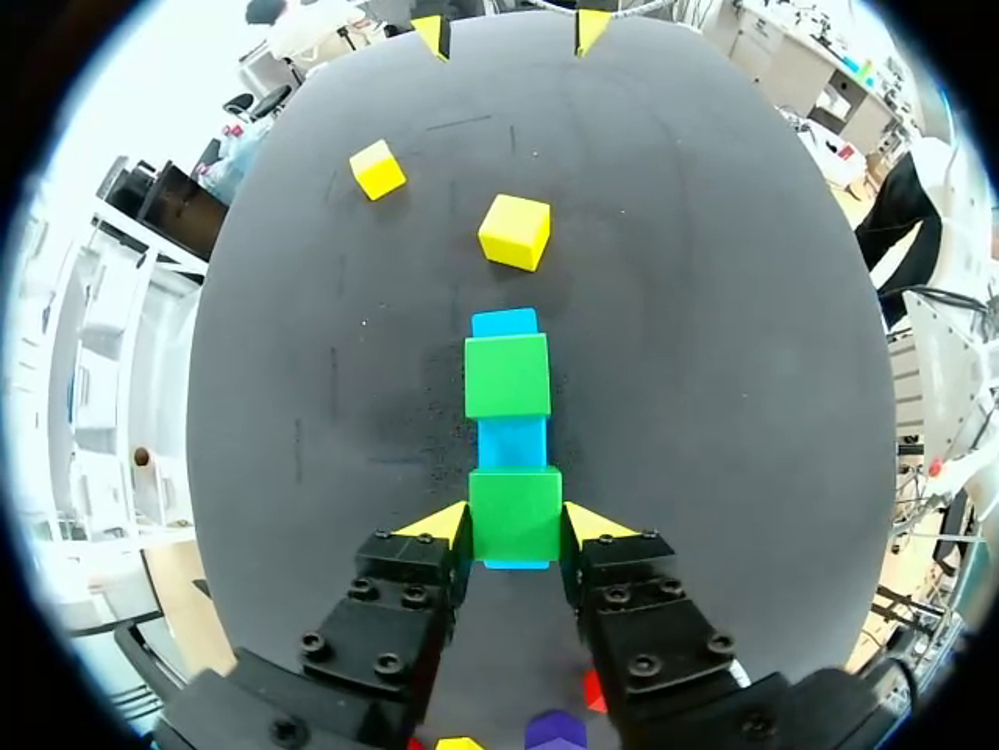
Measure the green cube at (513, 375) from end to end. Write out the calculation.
Real span ≈ 3.0 cm
Opposite edges: (466, 377), (549, 375)
Span in the image = sqrt((549 - 466)^2 + (377 - 375)^2) = 83 px
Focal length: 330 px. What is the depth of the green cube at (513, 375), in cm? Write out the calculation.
Depth = focal length * real span / span in the image = 330 * 3.0 / 83 = 11.9 cm
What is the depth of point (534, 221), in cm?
15.8
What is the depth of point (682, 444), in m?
0.163
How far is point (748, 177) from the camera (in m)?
0.184
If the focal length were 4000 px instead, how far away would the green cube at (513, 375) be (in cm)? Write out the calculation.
Depth = focal length * real span / span in the image = 4000 * 3.0 / 83 = 144.6 cm
